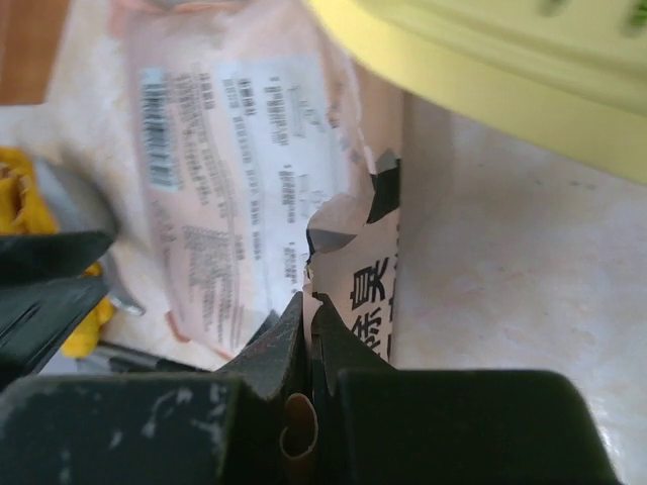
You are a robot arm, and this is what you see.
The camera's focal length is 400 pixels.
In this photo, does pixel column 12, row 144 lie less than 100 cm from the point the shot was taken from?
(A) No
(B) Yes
(B) Yes
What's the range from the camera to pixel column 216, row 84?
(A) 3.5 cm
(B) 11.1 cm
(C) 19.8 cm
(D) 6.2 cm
(C) 19.8 cm
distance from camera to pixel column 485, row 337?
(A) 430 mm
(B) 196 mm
(B) 196 mm
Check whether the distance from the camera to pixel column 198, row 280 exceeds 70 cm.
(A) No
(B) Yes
(A) No
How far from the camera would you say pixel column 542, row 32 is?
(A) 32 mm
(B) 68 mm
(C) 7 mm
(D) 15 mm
(B) 68 mm
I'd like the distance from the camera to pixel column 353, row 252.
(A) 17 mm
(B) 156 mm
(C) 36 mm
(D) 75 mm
(B) 156 mm
